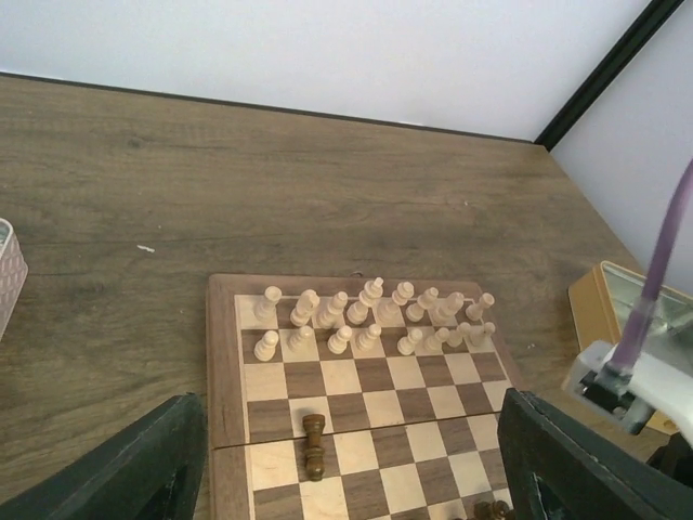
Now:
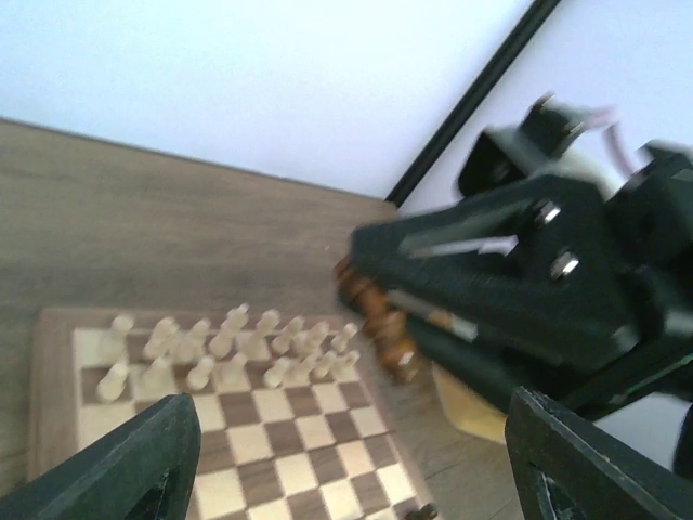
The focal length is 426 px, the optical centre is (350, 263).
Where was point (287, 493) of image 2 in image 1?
[417, 459]
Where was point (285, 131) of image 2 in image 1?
[424, 77]
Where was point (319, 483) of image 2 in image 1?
[449, 453]
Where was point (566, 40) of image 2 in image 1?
out of view
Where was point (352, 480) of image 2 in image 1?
[480, 453]
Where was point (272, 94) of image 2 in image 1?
[410, 39]
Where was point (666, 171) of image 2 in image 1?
moved
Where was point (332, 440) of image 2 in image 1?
[463, 411]
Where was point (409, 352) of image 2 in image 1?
moved
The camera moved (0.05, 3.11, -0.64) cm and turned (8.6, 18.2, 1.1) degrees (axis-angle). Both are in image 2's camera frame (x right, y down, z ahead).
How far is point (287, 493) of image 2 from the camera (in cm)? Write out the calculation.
In image 1: (417, 459)
Lens distortion: small
Corrected for the turn = (417, 459) rotated by (-8.6, -18.2, -1.1) degrees = (285, 543)
Parallax in y = 543 - 493 = 50 px
Pixels from centre = 543 - 263 = 280 px
Depth = (focal length × move down - pixels from centre × move ahead) / parallax = (426 × 3.11 - 280 × (-0.64)) / 50 = (1324.86 - (-179.2)) / 50 = 1504.06 / 50 = 30.1 cm
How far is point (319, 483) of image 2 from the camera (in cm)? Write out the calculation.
In image 1: (449, 453)
Lens distortion: small
Corrected for the turn = (449, 453) rotated by (-8.6, -18.2, -1.1) degrees = (318, 529)
Parallax in y = 529 - 483 = 46 px
Pixels from centre = 529 - 263 = 266 px
Depth = (focal length × move down - pixels from centre × move ahead) / parallax = (426 × 3.11 - 266 × (-0.64)) / 46 = (1324.86 - (-170.24)) / 46 = 1495.1 / 46 = 32.5 cm
